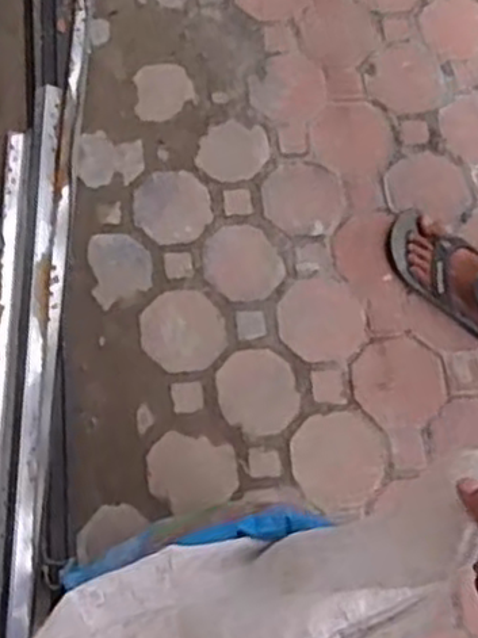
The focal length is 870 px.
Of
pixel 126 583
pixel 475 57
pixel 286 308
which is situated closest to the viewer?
pixel 126 583

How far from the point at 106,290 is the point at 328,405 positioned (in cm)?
40.3

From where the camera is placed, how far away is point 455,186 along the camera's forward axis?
1.538 meters

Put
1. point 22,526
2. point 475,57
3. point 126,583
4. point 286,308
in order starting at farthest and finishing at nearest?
point 475,57, point 286,308, point 22,526, point 126,583

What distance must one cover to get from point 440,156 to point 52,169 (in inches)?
26.98

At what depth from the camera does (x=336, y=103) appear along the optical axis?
1.553m

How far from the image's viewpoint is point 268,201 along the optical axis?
58.85 inches

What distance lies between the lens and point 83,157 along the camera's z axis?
147.4cm

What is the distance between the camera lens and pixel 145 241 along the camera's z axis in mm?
1459

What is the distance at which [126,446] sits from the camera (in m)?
1.365

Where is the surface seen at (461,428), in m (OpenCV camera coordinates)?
(0.342, 0.167, 1.409)

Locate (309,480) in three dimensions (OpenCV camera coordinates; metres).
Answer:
(0.106, 0.246, 1.384)

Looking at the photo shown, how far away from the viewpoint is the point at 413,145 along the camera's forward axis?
1549 mm

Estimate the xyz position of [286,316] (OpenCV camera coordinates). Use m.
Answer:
(0.076, -0.006, 1.448)

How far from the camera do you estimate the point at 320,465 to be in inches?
54.76

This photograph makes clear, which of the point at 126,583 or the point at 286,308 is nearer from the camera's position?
the point at 126,583

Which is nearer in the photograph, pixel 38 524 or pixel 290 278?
pixel 38 524

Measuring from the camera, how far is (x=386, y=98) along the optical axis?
1565 millimetres

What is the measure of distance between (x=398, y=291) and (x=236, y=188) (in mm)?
324

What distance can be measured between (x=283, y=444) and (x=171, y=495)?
192 mm

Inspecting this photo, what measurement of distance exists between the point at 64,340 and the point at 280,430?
372mm

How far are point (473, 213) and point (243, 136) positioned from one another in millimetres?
419

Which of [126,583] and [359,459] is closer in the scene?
[126,583]
